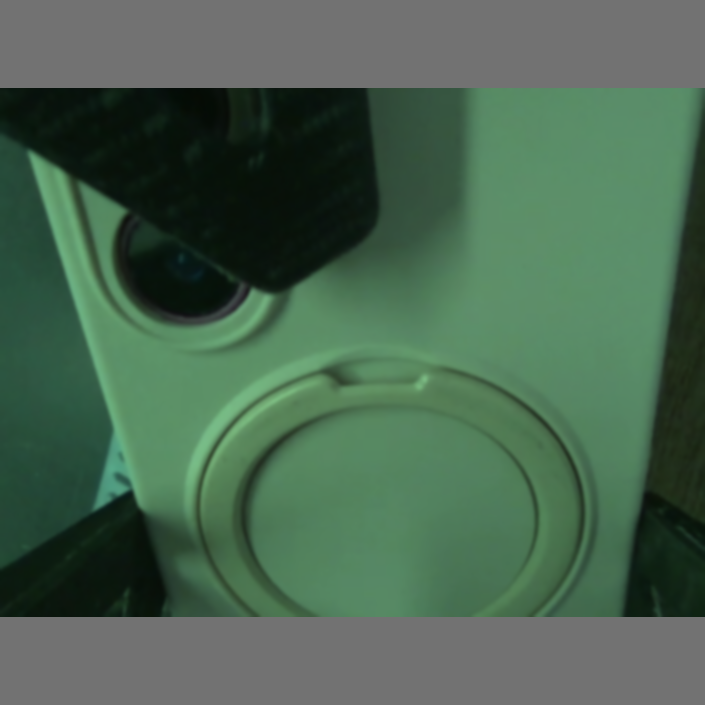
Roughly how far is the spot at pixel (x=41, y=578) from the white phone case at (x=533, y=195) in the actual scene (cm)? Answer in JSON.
{"answer_cm": 6.9}
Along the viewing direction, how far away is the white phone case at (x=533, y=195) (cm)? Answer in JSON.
{"answer_cm": 5.9}
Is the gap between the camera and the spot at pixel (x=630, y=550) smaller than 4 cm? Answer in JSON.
{"answer": false}
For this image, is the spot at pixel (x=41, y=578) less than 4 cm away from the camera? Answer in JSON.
{"answer": false}
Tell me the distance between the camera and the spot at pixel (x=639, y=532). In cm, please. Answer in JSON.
{"answer_cm": 7.7}
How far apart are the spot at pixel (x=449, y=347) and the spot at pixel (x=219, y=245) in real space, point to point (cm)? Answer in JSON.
{"answer_cm": 2.9}
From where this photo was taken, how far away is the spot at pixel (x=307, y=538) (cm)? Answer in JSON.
{"answer_cm": 8.1}
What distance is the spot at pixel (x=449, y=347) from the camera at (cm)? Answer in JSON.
{"answer_cm": 6.7}
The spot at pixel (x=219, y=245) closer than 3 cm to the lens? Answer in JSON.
{"answer": false}
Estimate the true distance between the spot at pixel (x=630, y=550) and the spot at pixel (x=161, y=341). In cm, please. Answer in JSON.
{"answer_cm": 6.9}
